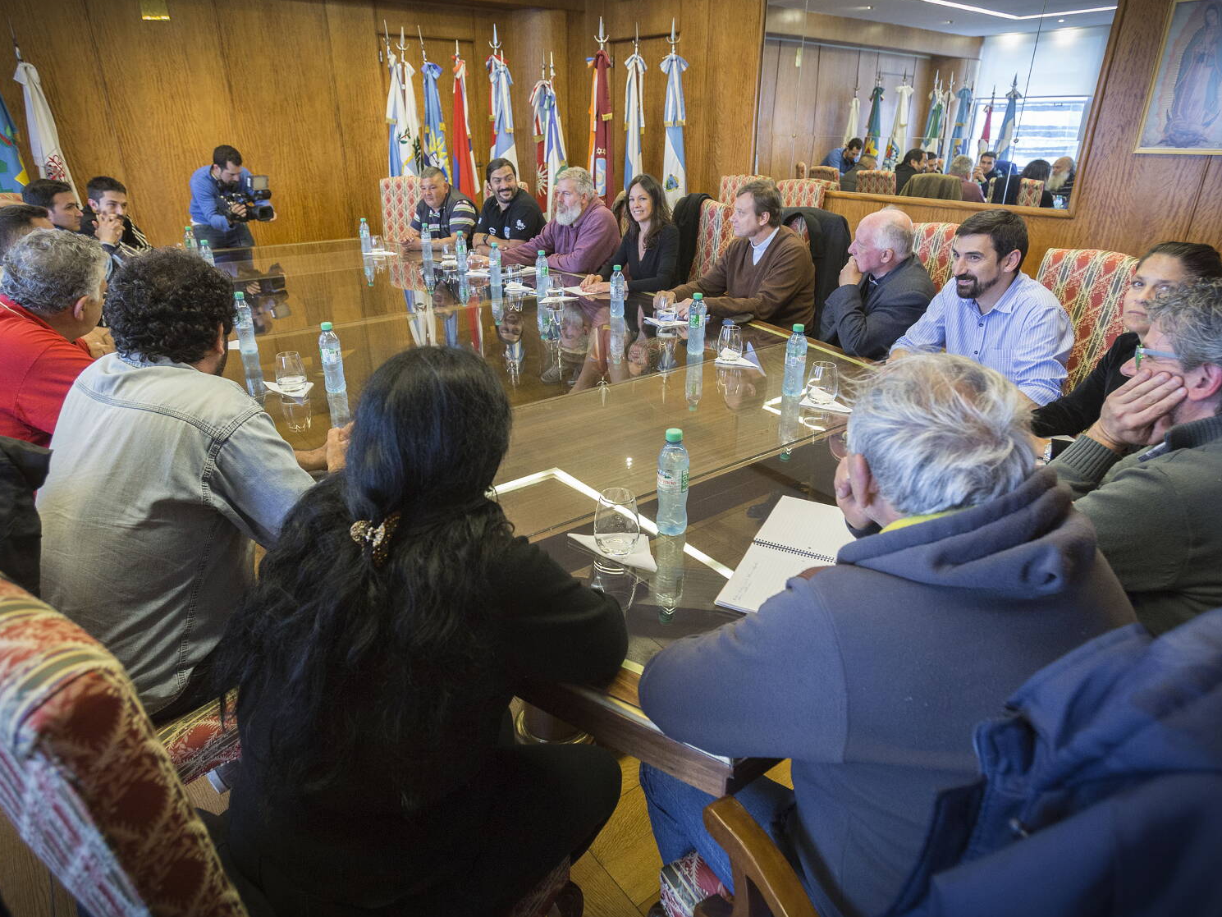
Could you estimate how far the high-backed chair at 75,753 is from the camera? Answer: 0.84 meters
Estimate, in the real 3D scene, the distance from the conference table at 574,440 to the woman with long dark hair at 410,687. Answer: 1.17 meters
How wide must the gripper open to fit around the plastic water bottle at 671,485? Answer: 0.07 meters
Find the depth of the conference table. Answer: 2.33 meters
